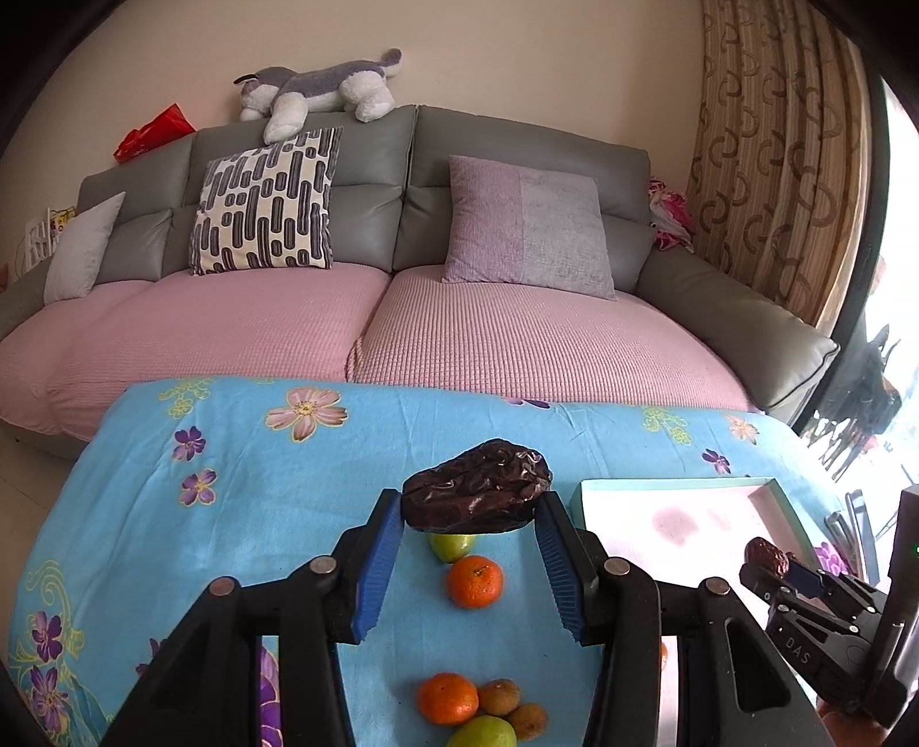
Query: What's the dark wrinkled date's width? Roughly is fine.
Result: 0.03 metres
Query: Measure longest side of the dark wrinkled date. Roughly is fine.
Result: 0.05 metres
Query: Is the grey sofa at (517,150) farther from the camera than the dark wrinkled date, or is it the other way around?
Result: the grey sofa
